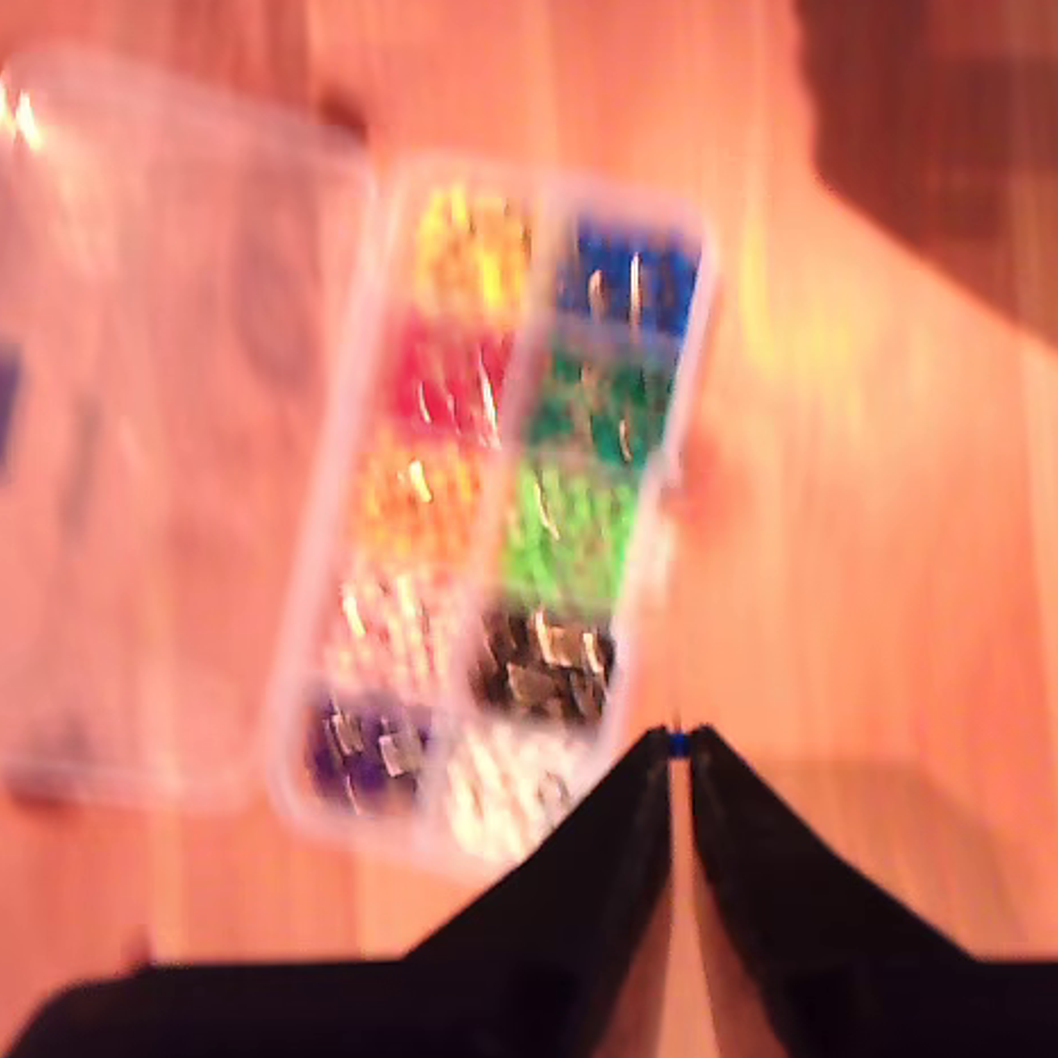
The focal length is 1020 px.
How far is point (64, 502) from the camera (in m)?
0.226
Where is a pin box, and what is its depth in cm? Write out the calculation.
Location: (298, 462)
Edges: (224, 805), (360, 147)
Size in the image = √((360 − 224)² + (805 − 147)²) = 672 px
Actual size ≈ 14.2 cm
Depth = focal length × actual size ÷ size in the image = 1020 × 14.2 ÷ 672 = 21.6 cm
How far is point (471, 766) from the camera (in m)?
0.202
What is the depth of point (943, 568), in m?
0.197
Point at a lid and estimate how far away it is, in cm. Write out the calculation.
Location: (146, 318)
Edges: (47, 783), (196, 86)
Size in the image = √((196 − 47)² + (783 − 86)²) = 713 px
Actual size ≈ 15.5 cm
Depth = focal length × actual size ÷ size in the image = 1020 × 15.5 ÷ 713 = 22.2 cm
